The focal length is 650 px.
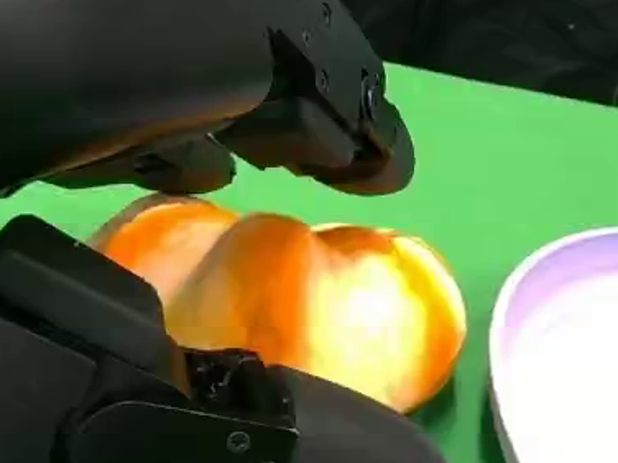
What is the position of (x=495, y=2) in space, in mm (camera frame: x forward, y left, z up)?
(777, -215, 266)

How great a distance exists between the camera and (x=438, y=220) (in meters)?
0.28

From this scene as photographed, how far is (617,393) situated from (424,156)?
0.18m

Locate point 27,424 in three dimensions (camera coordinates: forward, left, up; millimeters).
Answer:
(77, 35, -24)

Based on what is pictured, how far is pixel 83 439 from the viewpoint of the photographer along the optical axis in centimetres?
7.8

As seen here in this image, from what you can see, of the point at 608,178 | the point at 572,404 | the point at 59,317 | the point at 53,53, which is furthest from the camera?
the point at 608,178

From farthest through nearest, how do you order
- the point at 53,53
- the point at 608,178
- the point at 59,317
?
the point at 608,178, the point at 59,317, the point at 53,53

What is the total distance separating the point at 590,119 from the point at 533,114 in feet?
0.13

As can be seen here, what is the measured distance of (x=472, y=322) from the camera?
220 millimetres

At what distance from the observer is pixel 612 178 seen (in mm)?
351

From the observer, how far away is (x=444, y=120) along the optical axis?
0.40 meters

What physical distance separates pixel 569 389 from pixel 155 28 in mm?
163

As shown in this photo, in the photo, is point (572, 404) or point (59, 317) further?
point (572, 404)

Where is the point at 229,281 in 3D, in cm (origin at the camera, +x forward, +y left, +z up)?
(13.3, 1.7, -1.0)

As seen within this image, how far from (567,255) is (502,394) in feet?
0.28

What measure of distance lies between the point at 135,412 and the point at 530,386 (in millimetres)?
135

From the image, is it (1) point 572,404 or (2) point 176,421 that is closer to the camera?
(2) point 176,421

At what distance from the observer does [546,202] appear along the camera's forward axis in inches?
12.37

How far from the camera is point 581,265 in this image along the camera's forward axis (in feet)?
0.72

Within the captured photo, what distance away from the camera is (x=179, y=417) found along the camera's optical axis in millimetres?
82

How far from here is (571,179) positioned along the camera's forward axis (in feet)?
1.12

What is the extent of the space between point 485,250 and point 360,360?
0.14 meters

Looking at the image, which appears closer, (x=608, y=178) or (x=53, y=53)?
(x=53, y=53)
